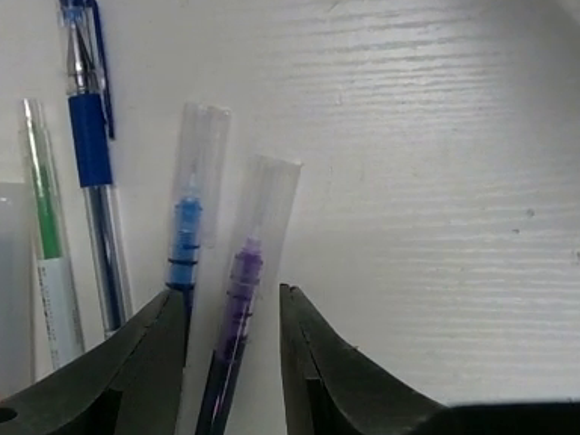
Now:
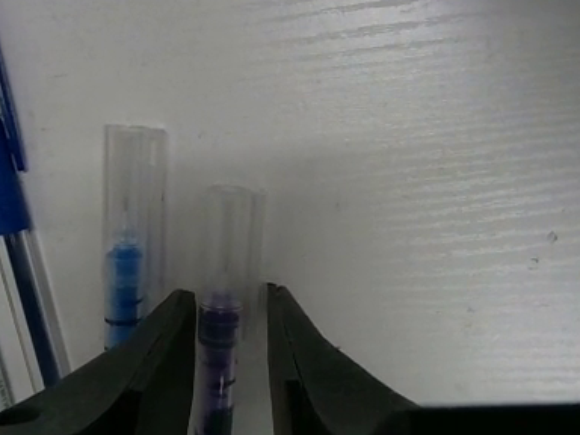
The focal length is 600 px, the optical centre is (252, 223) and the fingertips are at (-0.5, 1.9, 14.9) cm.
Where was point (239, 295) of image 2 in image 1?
[272, 246]
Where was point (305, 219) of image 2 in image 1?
[332, 188]
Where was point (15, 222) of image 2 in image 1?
[103, 177]
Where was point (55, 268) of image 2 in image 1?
[129, 217]
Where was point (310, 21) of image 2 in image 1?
[348, 36]
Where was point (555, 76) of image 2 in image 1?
[533, 86]
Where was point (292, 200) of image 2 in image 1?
[324, 172]
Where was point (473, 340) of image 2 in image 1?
[464, 294]
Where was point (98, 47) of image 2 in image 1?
[183, 45]
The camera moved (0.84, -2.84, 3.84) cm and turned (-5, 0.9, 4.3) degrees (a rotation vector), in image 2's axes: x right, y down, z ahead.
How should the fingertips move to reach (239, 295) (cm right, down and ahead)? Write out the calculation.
Match in image 1: (272, 246)
Lens distortion: small
Corrected for the turn = (272, 246) rotated by (5, -0.9, -4.3) degrees = (262, 192)
Parallax in y = 192 - 295 = -103 px
Pixels from centre = 192 - 223 = -31 px
Depth = (focal length × move down - pixels from centre × move ahead) / parallax = (600 × (-2.84) - (-31) × 3.84) / (-103) = (-1704 - (-119.04)) / (-103) = -1584.96 / (-103) = 15.4 cm
Right of the camera = (x - centre x) × depth / focal length = (239 - 252) × 15.4 / 600 = -0.3 cm
Down from the camera = (y - centre y) × depth / focal length = (295 - 223) × 15.4 / 600 = 1.8 cm
From the fingertips = (right, down, depth) - fingertips = (-0.3, 1.8, 15.4) - (-0.5, 1.9, 14.9) = (0.2, -0.1, 0.5) cm
Between the fingers? yes
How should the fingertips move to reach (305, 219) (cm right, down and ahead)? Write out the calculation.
Match in image 1: (332, 188)
Lens distortion: small
Corrected for the turn = (332, 188) rotated by (5, -0.9, -4.3) degrees = (318, 130)
Parallax in y = 130 - 219 = -89 px
Pixels from centre = 130 - 223 = -93 px
Depth = (focal length × move down - pixels from centre × move ahead) / parallax = (600 × (-2.84) - (-93) × 3.84) / (-89) = (-1704 - (-357.12)) / (-89) = -1346.88 / (-89) = 15.1 cm
Right of the camera = (x - centre x) × depth / focal length = (305 - 252) × 15.1 / 600 = 1.3 cm
Down from the camera = (y - centre y) × depth / focal length = (219 - 223) × 15.1 / 600 = -0.1 cm
From the fingertips = (right, down, depth) - fingertips = (1.3, -0.1, 15.1) - (-0.5, 1.9, 14.9) = (1.8, -2.0, 0.2) cm
Between the fingers? no
